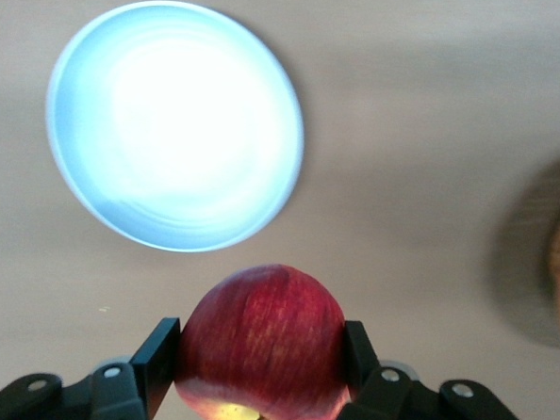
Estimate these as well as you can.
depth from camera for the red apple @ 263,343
about 12 centimetres
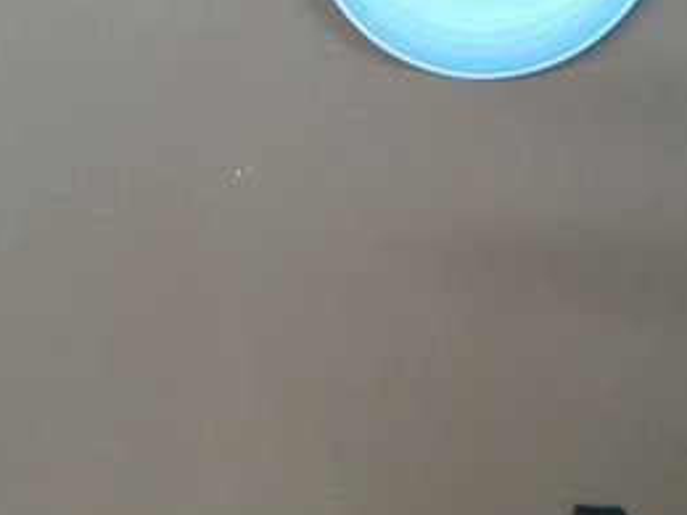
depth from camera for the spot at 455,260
about 63 centimetres
